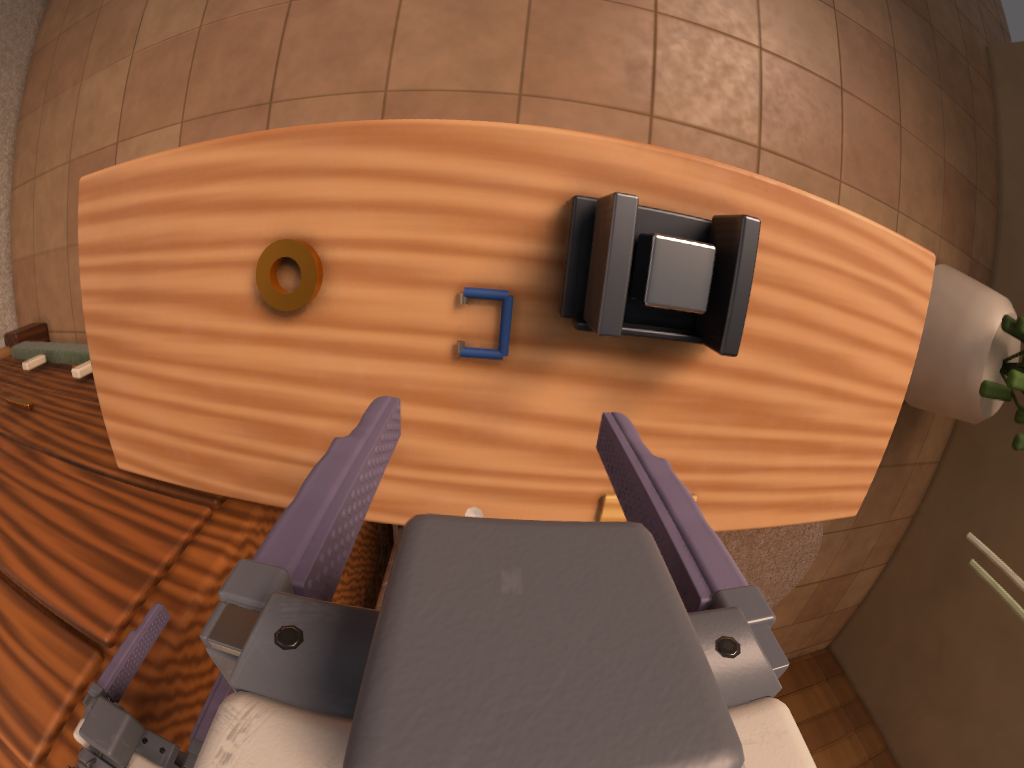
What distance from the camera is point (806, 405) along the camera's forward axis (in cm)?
42.8

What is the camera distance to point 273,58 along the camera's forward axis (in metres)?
0.865

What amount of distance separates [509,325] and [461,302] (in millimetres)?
48

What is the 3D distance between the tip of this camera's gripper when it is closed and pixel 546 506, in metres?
0.319

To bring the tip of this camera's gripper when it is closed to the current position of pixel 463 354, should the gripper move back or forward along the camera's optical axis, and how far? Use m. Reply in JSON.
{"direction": "forward", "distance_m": 0.217}

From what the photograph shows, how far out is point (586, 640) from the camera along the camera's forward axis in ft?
0.106

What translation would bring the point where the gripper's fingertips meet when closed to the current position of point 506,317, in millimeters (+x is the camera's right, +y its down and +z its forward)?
(0, -76, 206)

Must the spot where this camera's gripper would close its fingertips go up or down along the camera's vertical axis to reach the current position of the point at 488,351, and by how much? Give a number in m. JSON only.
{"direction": "up", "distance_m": 0.046}

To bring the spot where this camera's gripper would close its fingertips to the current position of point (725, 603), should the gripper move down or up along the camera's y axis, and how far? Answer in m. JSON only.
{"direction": "down", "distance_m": 0.029}

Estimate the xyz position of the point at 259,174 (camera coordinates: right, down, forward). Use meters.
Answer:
(-0.248, -0.206, 0.323)

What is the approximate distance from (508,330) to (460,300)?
0.051 metres

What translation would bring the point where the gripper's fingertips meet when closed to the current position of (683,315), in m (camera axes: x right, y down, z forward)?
(0.164, -0.080, 0.197)

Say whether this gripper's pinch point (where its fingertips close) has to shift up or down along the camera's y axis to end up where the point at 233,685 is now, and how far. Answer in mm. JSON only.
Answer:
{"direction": "down", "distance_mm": 25}

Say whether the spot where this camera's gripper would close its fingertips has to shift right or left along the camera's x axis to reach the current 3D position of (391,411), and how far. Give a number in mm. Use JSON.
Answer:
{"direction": "left", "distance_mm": 40}

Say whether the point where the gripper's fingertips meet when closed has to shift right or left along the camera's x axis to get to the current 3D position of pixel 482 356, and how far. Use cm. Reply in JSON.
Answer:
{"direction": "left", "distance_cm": 2.3}

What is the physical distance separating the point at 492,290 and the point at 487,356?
6.1 centimetres

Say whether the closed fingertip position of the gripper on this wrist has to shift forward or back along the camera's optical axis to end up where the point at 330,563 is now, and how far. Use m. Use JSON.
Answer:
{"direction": "back", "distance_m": 0.083}

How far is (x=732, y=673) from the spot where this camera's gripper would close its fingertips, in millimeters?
130

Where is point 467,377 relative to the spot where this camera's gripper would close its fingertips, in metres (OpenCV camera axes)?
(-0.039, -0.022, 0.235)

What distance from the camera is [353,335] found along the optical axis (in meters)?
0.385
